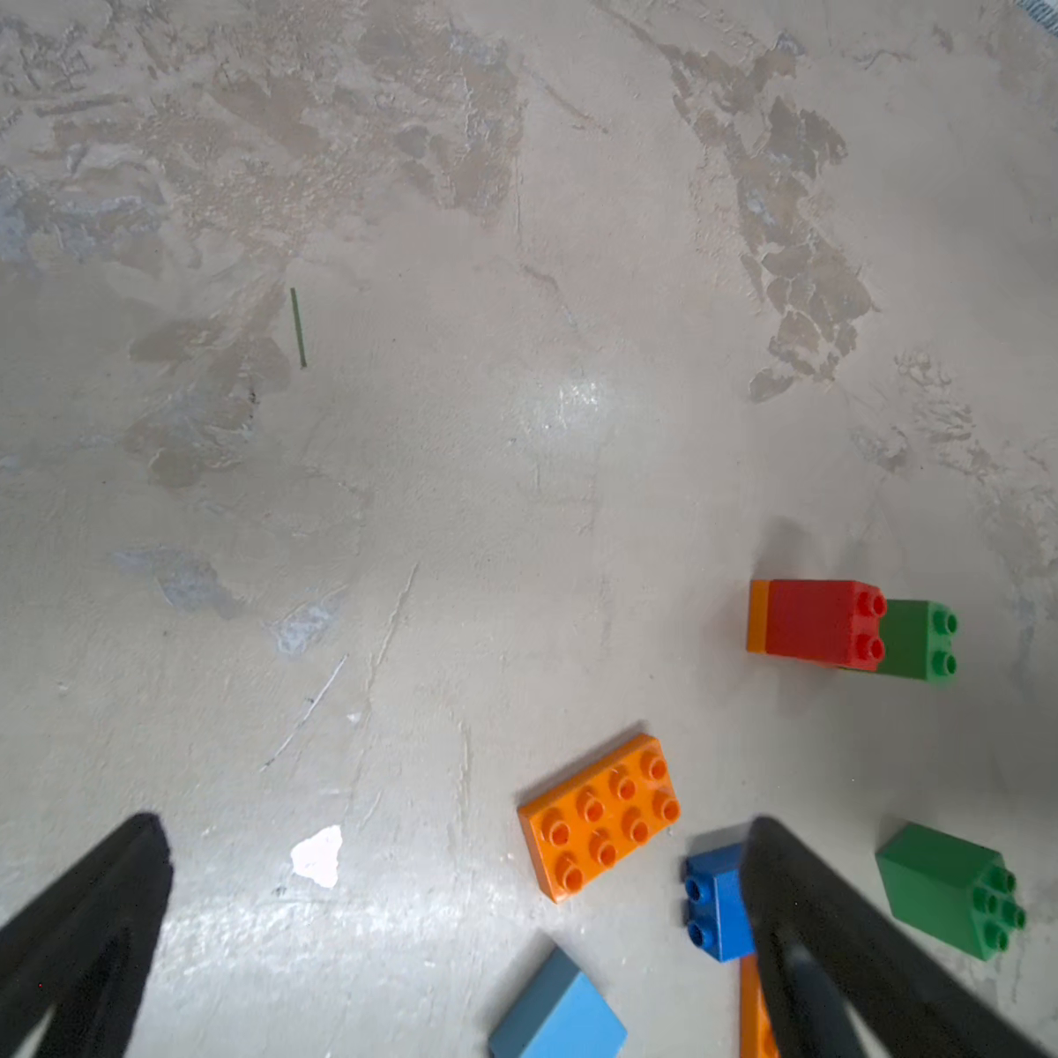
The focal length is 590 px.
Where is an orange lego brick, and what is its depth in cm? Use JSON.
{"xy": [607, 809], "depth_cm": 21.9}
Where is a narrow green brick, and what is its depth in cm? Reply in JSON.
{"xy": [919, 626], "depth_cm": 24.4}
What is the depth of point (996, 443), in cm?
36.5
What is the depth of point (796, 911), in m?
0.082
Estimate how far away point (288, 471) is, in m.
0.202
